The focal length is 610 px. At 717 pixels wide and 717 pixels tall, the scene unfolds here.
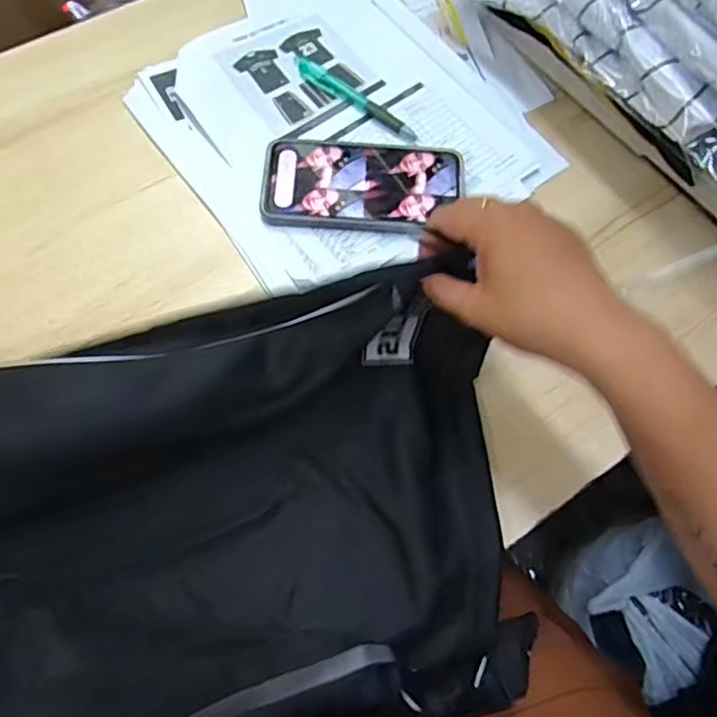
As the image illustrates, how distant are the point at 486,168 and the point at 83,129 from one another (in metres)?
0.363

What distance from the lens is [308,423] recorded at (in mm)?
435

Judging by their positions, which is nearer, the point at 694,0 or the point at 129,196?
the point at 694,0

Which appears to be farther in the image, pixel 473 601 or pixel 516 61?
pixel 516 61

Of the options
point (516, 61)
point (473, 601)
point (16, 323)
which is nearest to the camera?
point (473, 601)

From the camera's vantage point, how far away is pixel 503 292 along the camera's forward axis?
12.61 inches

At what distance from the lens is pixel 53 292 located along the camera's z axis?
0.468m

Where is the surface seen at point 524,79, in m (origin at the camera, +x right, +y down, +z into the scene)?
(0.157, -0.263, 0.579)

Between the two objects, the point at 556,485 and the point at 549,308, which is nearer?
the point at 549,308

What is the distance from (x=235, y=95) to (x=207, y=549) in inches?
15.05

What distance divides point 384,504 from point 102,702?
0.205m

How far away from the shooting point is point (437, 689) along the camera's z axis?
39.6cm

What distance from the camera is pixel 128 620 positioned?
0.385 m

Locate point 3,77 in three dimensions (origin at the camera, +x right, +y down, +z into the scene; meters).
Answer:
(-0.321, -0.254, 0.555)

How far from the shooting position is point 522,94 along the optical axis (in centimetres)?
57.1

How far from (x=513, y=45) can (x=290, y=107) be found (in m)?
0.230

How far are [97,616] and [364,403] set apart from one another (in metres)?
0.219

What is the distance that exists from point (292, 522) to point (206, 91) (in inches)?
14.83

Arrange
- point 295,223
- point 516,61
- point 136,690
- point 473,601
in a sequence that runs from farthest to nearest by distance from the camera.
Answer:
point 516,61 → point 295,223 → point 473,601 → point 136,690

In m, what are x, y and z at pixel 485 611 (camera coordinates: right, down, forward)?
(0.084, 0.169, 0.408)

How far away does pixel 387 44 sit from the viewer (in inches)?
22.96

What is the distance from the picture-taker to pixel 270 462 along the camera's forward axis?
1.409 ft

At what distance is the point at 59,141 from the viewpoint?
0.549m
